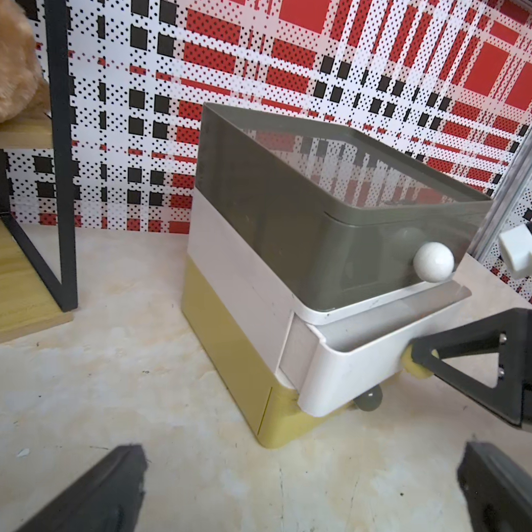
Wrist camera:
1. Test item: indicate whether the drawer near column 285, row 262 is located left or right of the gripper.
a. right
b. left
b
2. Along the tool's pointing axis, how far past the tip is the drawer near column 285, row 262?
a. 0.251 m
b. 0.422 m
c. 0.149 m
c
